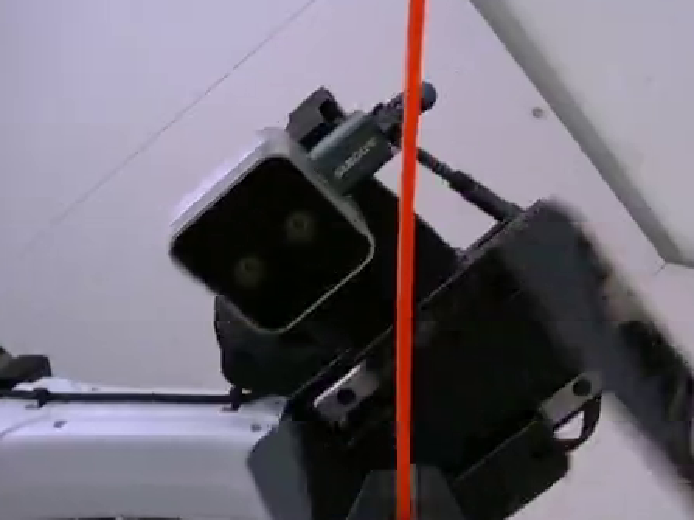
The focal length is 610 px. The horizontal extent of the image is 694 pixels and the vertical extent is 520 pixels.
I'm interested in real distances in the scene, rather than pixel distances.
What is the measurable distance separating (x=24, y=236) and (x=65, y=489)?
61.2cm

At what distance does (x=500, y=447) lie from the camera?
0.566 feet

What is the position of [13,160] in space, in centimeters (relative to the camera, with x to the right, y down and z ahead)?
(-41.5, -12.4, 80.3)

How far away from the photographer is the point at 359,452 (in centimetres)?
17.1

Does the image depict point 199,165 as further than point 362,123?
Yes

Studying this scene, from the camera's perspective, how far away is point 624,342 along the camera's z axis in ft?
0.494

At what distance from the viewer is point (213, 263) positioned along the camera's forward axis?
0.163m

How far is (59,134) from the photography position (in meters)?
0.803

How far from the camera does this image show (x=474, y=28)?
824 mm

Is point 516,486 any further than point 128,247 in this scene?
No

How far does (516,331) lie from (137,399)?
21.4cm

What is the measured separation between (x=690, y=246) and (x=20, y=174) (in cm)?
89.8

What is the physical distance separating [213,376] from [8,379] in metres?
0.522

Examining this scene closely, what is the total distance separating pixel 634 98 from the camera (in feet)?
2.283

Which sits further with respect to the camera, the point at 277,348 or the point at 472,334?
the point at 277,348

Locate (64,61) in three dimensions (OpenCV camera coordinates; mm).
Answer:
(-348, -246, 794)

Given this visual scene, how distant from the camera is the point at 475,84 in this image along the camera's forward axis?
0.832 metres

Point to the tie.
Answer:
(412,210)
